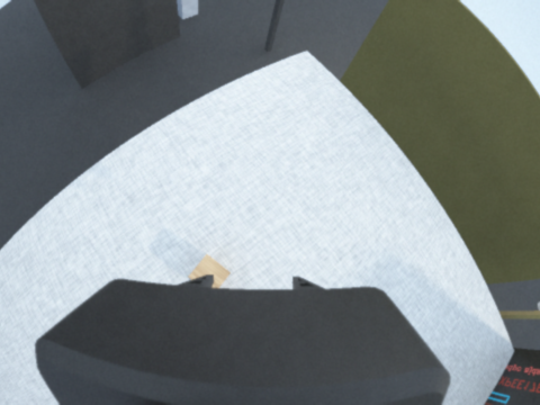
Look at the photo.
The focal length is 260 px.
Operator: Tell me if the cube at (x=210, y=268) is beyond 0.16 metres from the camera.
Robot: yes
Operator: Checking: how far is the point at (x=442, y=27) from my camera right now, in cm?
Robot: roughly 30.3 centimetres
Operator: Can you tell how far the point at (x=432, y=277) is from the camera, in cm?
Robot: roughly 28.5 centimetres
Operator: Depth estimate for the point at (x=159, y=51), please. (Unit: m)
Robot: roughly 1.358 metres
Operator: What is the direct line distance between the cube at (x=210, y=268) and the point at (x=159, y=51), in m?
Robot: roughly 1.681 metres
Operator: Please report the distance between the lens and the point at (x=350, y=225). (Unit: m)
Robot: roughly 0.283 metres
